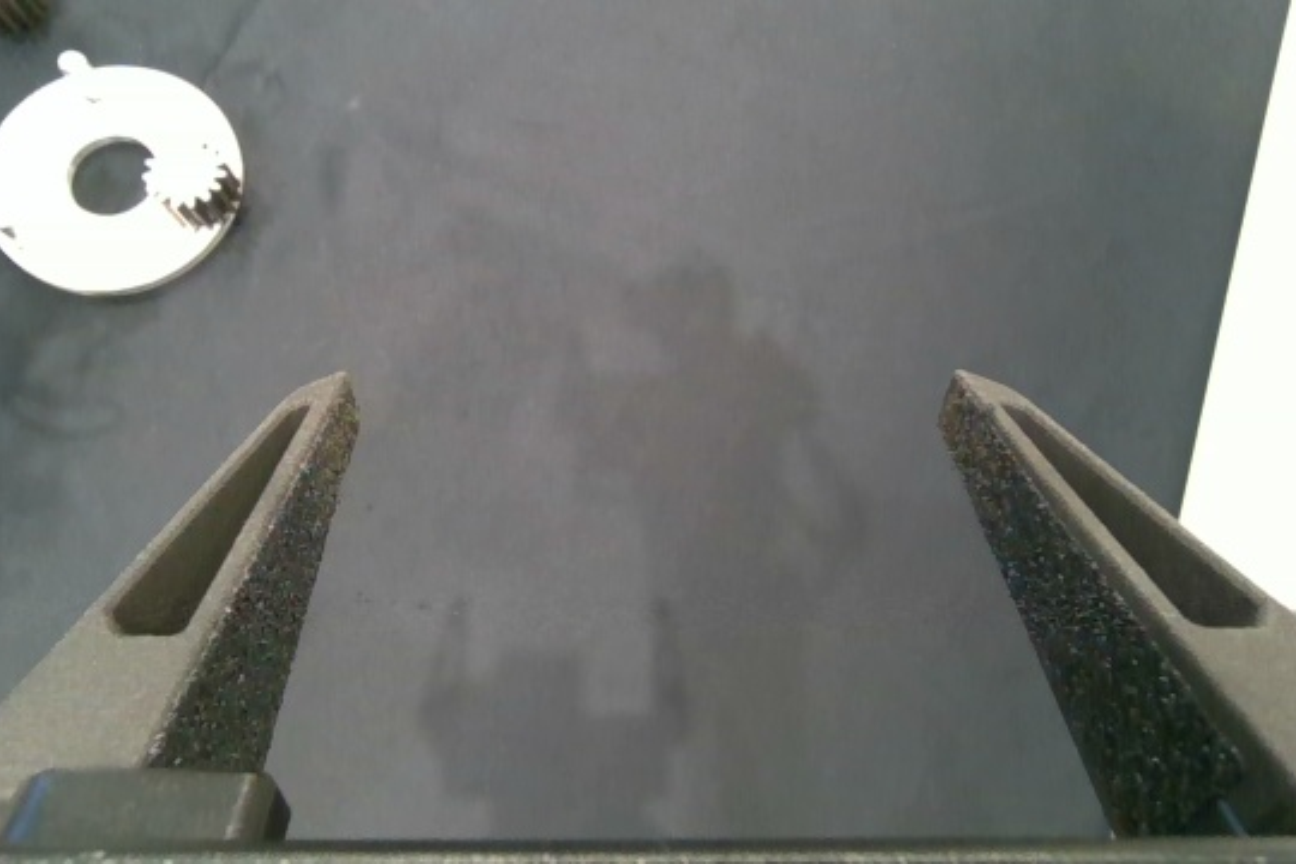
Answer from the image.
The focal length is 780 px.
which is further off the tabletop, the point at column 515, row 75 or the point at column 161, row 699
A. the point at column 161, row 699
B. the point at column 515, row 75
A. the point at column 161, row 699
